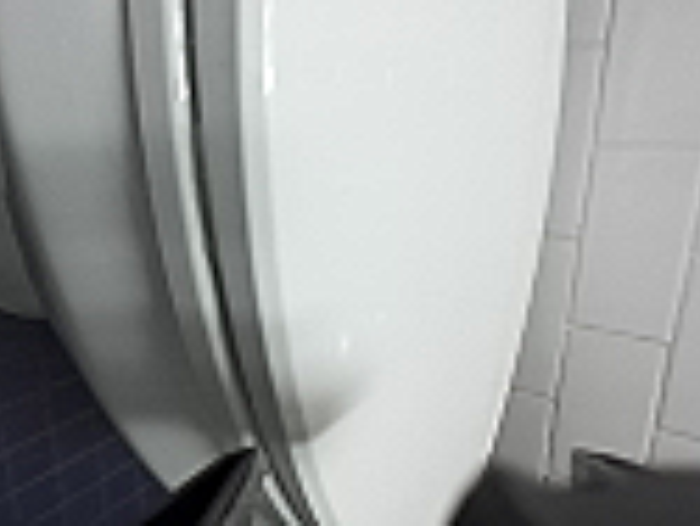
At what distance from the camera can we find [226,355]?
15.8 centimetres

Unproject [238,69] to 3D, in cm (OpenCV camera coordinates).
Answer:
(-2.9, -4.9, 12.8)

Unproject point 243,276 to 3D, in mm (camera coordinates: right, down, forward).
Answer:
(-31, 4, 144)

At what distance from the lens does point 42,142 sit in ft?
0.503

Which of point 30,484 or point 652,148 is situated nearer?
point 652,148

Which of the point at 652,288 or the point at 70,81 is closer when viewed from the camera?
the point at 70,81

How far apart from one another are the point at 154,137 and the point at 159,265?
0.042 meters

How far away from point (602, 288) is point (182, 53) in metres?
0.436

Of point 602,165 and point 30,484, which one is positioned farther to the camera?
point 30,484

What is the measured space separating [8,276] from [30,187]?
1.137 ft

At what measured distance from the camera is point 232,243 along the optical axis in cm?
14.1

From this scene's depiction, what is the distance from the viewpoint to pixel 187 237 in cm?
14.3

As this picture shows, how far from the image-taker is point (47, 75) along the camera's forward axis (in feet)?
0.478

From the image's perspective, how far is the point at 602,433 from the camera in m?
0.484

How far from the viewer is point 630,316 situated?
456 millimetres

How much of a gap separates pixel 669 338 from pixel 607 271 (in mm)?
75

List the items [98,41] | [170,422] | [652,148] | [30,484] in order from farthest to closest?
1. [30,484]
2. [652,148]
3. [170,422]
4. [98,41]

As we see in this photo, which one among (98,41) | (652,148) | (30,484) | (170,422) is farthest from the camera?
(30,484)

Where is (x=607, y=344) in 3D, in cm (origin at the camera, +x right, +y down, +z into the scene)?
(23.4, 7.5, 46.8)

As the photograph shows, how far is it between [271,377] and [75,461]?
0.578 meters

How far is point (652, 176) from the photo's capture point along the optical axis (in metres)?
0.430

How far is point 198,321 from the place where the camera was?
0.153 m

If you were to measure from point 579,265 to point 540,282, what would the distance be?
3.8cm
